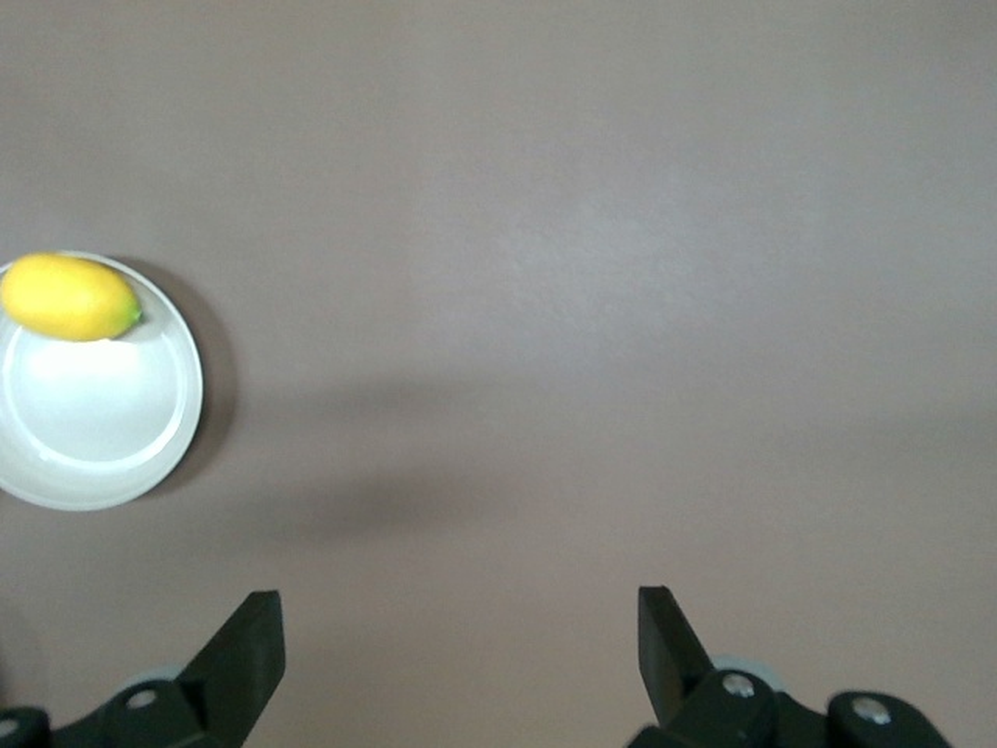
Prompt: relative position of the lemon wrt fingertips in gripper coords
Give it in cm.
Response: 28.5 cm left, 8.5 cm up and 26.0 cm forward, gripper frame.

